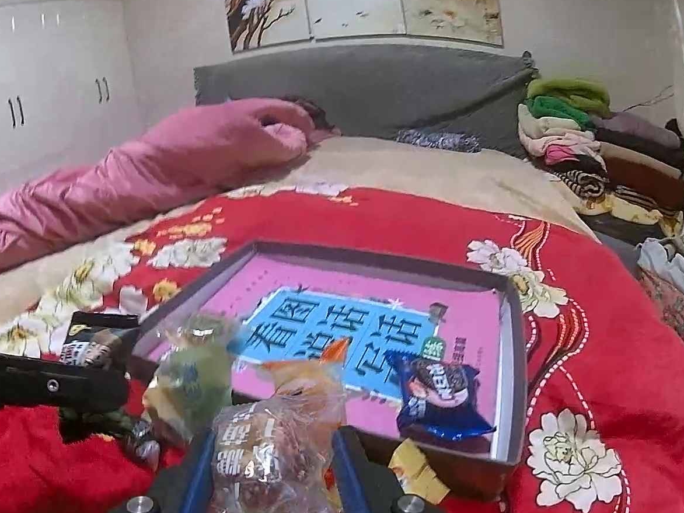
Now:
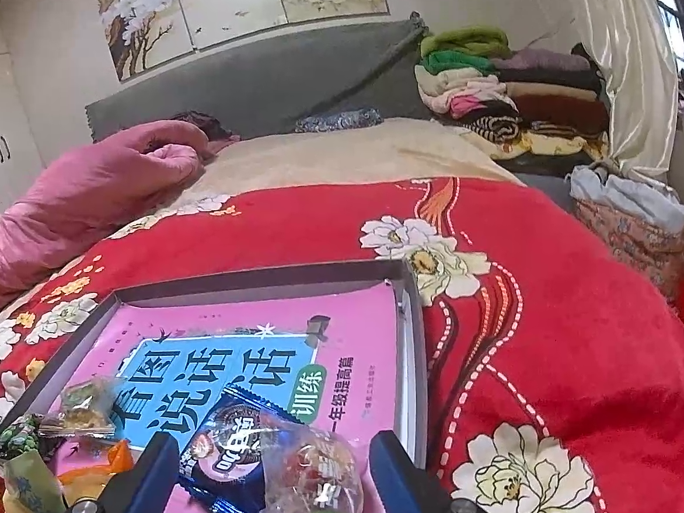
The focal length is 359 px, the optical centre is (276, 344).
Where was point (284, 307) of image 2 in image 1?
[410, 290]
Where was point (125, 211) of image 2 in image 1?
[234, 175]
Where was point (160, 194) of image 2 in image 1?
[267, 167]
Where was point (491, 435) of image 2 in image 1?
[557, 416]
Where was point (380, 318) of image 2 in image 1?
[487, 316]
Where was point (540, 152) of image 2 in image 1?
[619, 216]
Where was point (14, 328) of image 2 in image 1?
[132, 252]
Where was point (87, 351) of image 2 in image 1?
[223, 286]
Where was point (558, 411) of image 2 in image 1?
[603, 411]
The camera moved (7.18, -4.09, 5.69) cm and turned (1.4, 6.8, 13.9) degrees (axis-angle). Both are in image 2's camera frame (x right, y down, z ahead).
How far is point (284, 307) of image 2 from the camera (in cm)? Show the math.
Same point in image 1: (410, 290)
Lens distortion: too large to triangulate
Estimated depth ≈ 29.9 cm
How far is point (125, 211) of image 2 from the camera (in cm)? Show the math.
Same point in image 1: (234, 175)
Lens distortion: too large to triangulate
Estimated depth ≈ 81.2 cm
